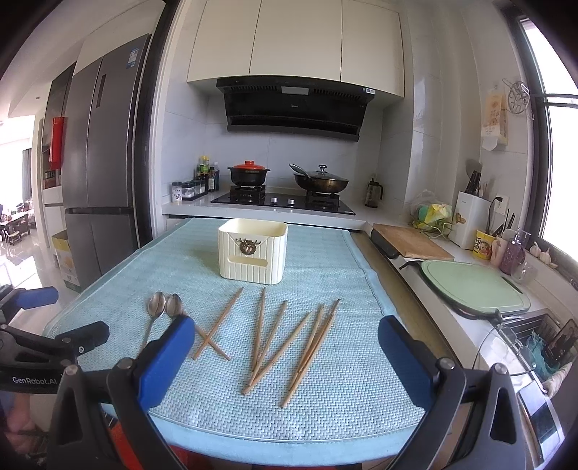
The 3D distance between the green board near [473, 286] and the cream ribbed utensil box near [253, 250] comes to 59.3 centimeters.
From the lens, the surface at [165, 197] is about 105.4 centimeters away.
Given the wooden board near [412, 242] and the cream ribbed utensil box near [253, 250], the farther one from the lens is the wooden board.
As the crow flies, the light blue mat near [325, 398] to the wooden board near [412, 242] is 63.5 centimeters.
The estimated distance from the surface at [165, 197] to the surface at [215, 195] is 34.5 centimeters.
The light blue mat near [325, 398] is at a depth of 26.5 centimeters.
